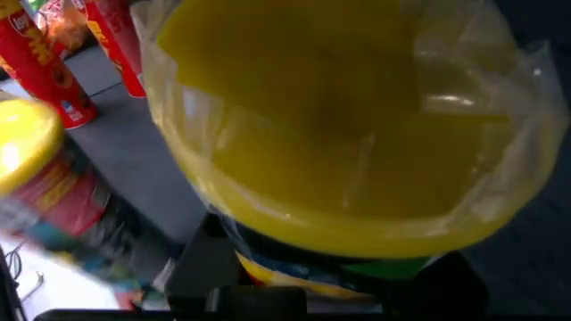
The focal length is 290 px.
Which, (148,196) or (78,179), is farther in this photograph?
(148,196)

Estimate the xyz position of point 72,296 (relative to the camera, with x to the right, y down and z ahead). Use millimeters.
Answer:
(-238, 154, 327)

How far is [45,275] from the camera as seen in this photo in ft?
1.133

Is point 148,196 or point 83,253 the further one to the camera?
point 148,196

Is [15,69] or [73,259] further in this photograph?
[15,69]

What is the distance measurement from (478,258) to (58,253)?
1.155 feet

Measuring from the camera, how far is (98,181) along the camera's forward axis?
184mm

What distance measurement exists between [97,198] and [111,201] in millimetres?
14

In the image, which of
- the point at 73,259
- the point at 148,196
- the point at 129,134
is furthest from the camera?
the point at 129,134

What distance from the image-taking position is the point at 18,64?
38.1 cm

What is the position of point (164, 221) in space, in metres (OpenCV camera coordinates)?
(-0.144, 0.074, 0.352)

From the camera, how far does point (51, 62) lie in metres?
0.411

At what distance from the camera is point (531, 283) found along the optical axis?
267 millimetres

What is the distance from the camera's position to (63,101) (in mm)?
442

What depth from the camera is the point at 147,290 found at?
0.260 metres

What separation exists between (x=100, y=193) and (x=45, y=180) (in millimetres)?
40

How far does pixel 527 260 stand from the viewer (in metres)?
0.277

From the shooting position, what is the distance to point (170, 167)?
1.336 ft

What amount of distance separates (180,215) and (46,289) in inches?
6.72

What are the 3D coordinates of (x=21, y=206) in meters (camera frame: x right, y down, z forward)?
(-0.130, 0.023, 0.144)

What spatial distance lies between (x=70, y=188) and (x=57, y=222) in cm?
2.0

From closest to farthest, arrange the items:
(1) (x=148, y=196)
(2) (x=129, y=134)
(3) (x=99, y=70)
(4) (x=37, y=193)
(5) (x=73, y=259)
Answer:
(4) (x=37, y=193), (5) (x=73, y=259), (1) (x=148, y=196), (2) (x=129, y=134), (3) (x=99, y=70)

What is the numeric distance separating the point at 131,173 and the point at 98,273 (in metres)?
0.221
